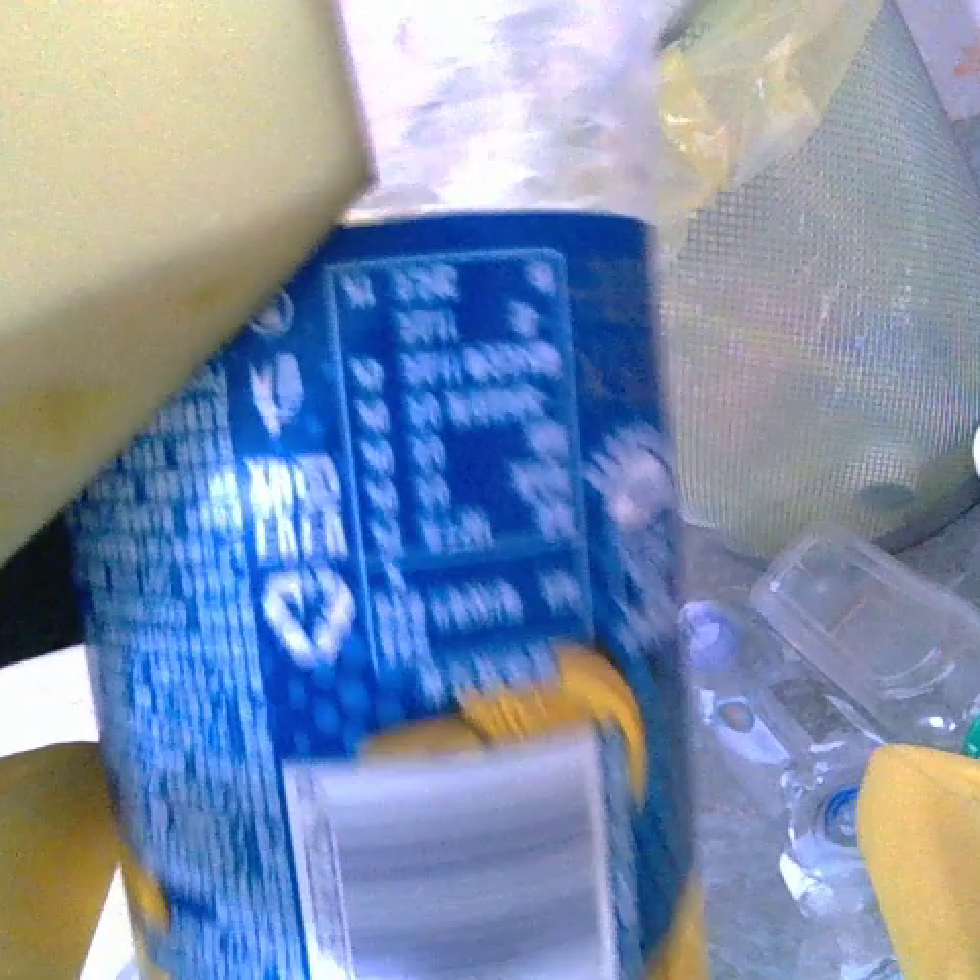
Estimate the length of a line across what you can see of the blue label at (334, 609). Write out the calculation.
Real size ≈ 5.1 cm
Opposite edges: (86, 624), (673, 589)
Size in the image = √((673 − 86)² + (624 − 589)²) = 588 px
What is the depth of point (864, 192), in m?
0.291
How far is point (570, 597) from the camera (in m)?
0.061
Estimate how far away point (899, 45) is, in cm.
28.8
